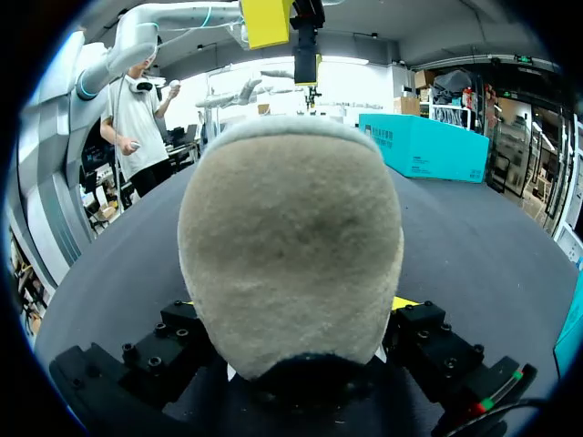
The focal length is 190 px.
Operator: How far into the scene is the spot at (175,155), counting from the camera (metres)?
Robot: About 1.401 m
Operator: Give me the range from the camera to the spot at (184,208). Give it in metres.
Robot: About 0.047 m
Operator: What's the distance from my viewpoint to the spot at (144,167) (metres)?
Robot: About 0.803 m
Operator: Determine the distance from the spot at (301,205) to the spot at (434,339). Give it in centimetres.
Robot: About 7.0 cm
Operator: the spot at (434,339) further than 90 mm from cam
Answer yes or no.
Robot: No
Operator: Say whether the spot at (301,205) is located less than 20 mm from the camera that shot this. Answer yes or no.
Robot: No
